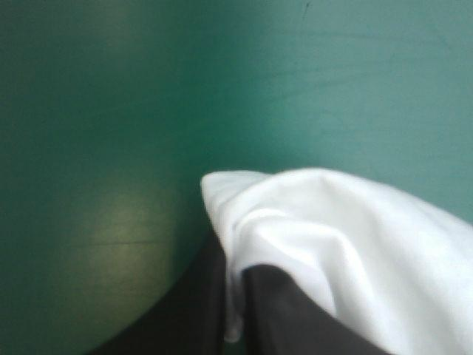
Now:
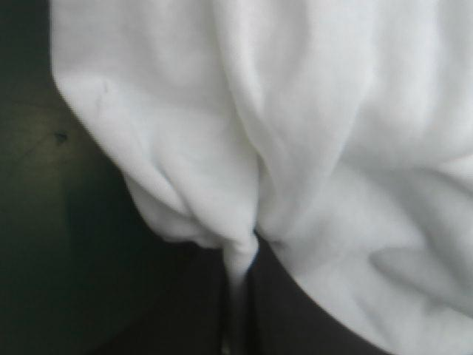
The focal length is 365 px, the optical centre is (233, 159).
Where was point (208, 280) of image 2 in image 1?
on the gripper
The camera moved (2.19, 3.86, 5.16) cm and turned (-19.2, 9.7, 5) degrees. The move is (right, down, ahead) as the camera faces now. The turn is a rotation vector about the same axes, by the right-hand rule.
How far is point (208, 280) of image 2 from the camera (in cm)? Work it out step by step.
In image 1: it moves with the camera, so can't triangulate
Depth by eye: about 8.5 cm
